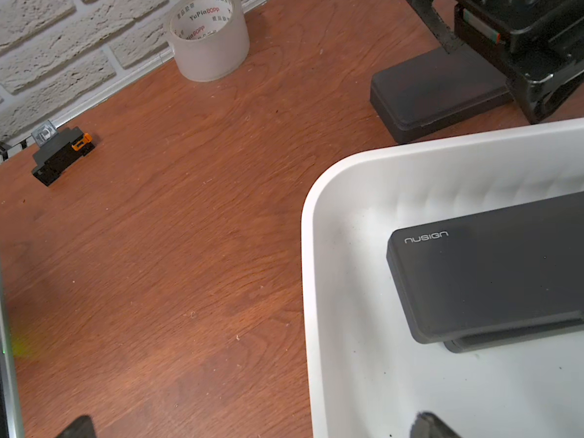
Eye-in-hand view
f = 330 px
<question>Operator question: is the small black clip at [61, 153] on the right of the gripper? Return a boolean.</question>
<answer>false</answer>
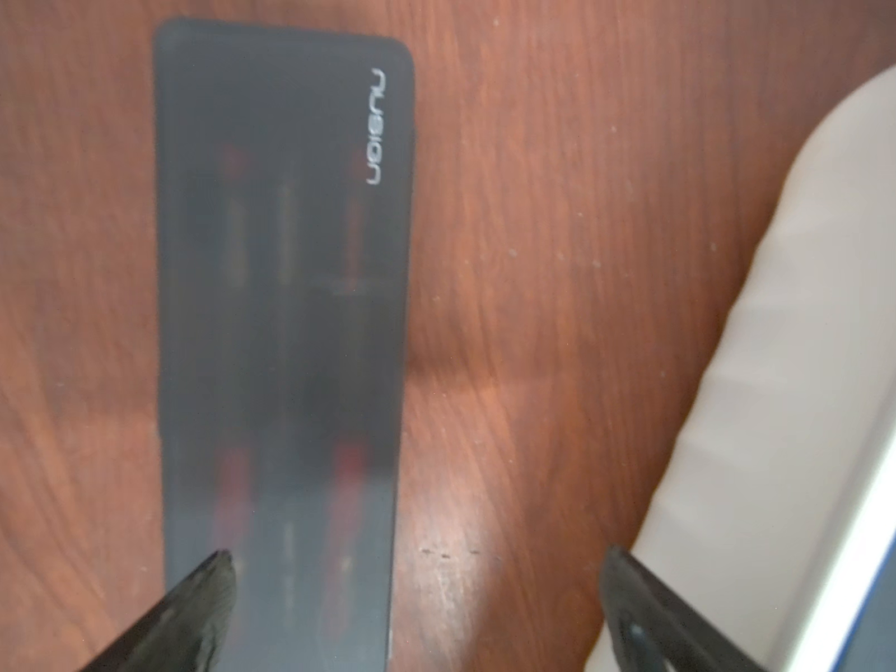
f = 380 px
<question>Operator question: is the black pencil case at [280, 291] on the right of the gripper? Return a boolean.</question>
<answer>false</answer>
